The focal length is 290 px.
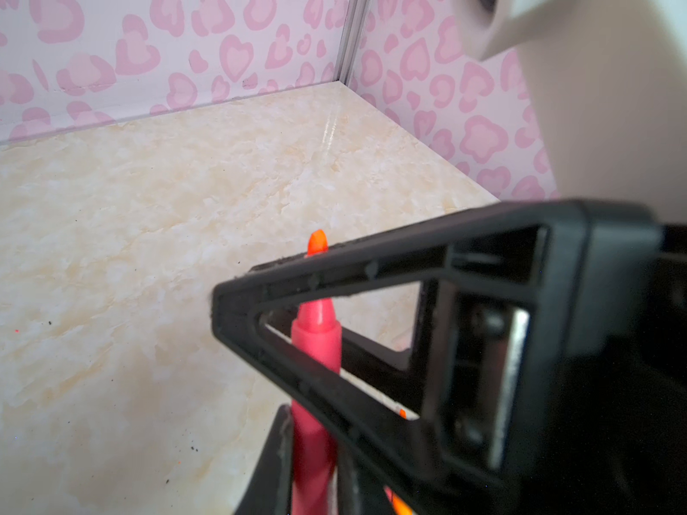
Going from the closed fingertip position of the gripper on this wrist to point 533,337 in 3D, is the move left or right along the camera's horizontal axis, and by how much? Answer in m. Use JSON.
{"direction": "right", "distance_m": 0.041}

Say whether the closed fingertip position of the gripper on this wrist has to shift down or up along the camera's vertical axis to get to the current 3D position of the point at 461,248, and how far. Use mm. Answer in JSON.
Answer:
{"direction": "up", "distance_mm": 52}

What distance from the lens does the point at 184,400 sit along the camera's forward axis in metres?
0.243

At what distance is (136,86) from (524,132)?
2.245 feet

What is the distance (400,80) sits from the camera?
0.680 metres

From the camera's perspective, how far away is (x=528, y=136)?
56.5cm

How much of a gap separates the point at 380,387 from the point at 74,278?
340 mm

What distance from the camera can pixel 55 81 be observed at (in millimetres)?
368

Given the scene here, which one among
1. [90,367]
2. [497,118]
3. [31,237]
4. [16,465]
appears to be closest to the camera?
[16,465]

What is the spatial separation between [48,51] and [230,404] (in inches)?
19.48

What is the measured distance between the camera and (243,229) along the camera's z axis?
37.1 cm

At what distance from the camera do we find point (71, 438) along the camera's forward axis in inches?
8.06

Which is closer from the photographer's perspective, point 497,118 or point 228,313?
point 228,313

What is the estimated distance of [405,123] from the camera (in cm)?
71.5

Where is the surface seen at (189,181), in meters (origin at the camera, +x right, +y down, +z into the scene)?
(-0.224, -0.103, 0.393)

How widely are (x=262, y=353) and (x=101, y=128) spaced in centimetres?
52.6

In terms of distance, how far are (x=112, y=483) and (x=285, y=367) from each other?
0.788 feet

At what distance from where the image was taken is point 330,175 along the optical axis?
489 mm

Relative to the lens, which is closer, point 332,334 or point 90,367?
point 332,334

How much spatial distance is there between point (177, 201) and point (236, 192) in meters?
0.081

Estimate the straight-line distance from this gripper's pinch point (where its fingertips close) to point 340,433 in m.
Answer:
0.030

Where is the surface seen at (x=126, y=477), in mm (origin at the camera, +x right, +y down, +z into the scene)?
(-167, 157, 203)

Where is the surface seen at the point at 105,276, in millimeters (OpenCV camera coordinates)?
(-256, 19, 283)

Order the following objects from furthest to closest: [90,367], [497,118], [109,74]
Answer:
[497,118], [109,74], [90,367]

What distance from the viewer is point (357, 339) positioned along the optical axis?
4.15 inches

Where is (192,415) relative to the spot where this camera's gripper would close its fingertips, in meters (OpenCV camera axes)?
(-0.121, 0.078, 0.145)

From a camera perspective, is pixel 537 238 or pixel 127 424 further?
pixel 127 424
